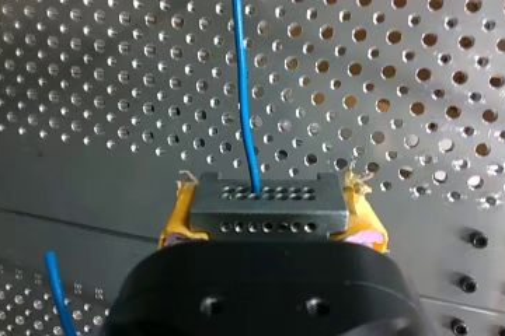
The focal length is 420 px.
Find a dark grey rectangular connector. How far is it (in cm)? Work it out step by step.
Location: (298, 210)
Edges: (192, 205), (345, 205)
Span in the image = 345 - 192 = 153 px
True span ~ 4.3 cm
Distance = focal length * true span / span in the image = 420 * 4.3 / 153 = 11.8 cm
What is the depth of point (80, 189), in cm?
33.0
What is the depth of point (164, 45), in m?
0.288
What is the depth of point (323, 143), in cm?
27.3
